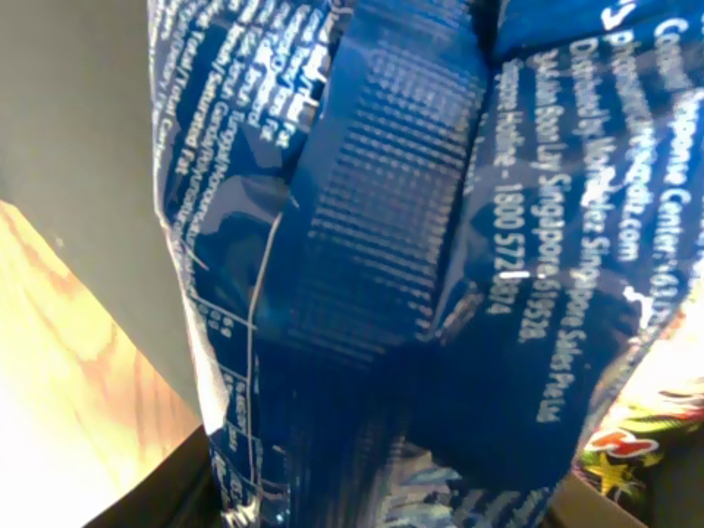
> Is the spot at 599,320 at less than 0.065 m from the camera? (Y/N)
Y
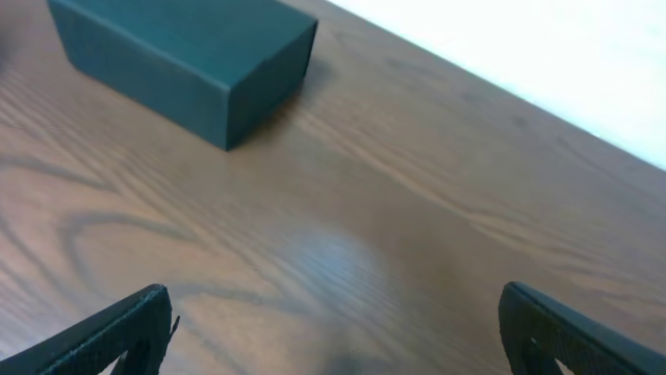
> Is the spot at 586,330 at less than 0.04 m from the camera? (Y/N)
N
